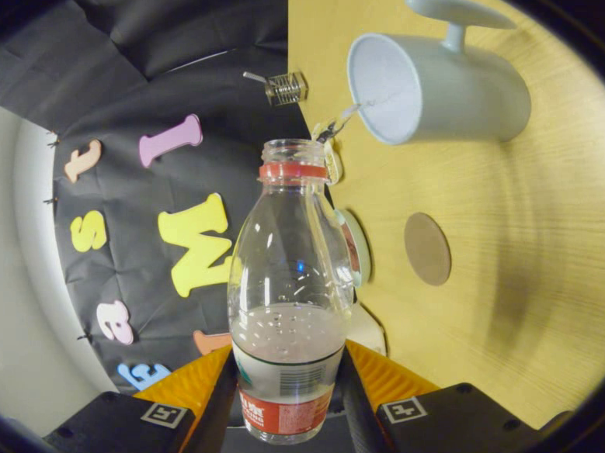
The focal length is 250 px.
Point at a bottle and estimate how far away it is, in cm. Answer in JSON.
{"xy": [288, 281], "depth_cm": 9.8}
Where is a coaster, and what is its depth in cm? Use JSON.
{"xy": [427, 248], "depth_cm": 27.8}
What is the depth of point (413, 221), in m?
0.297
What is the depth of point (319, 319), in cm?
9.9
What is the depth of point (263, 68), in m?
0.794
